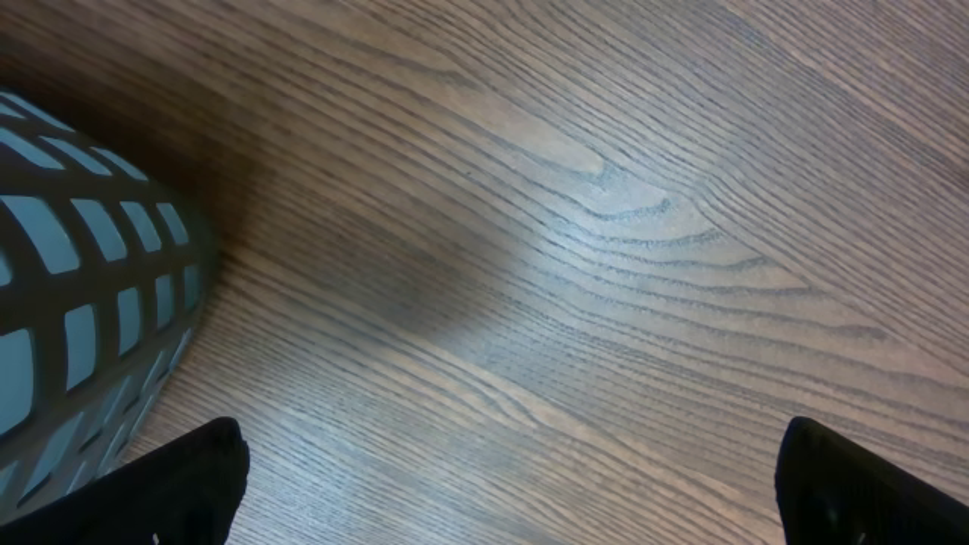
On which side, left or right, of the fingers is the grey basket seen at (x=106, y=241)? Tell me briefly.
My answer: left.
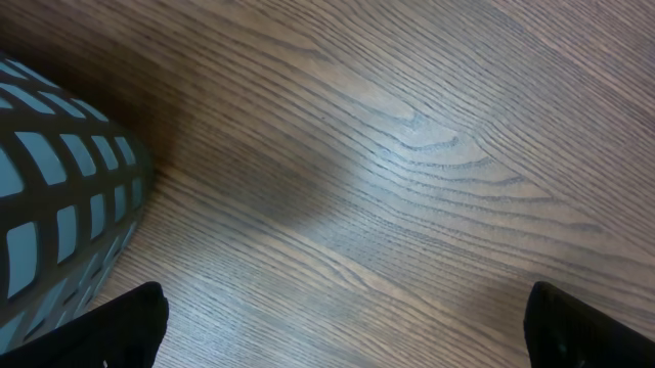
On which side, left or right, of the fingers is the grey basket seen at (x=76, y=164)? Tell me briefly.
My answer: left.
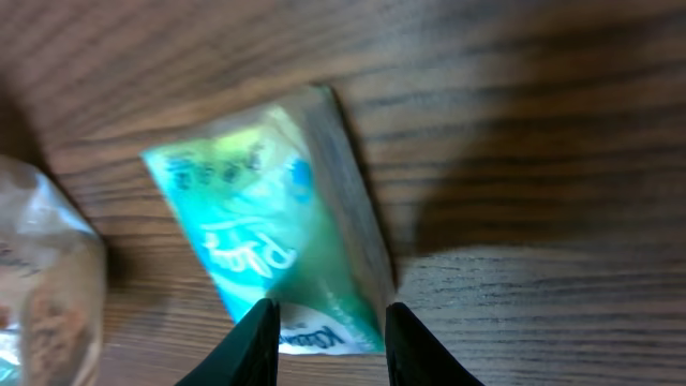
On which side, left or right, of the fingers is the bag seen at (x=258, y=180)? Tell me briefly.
My answer: left.
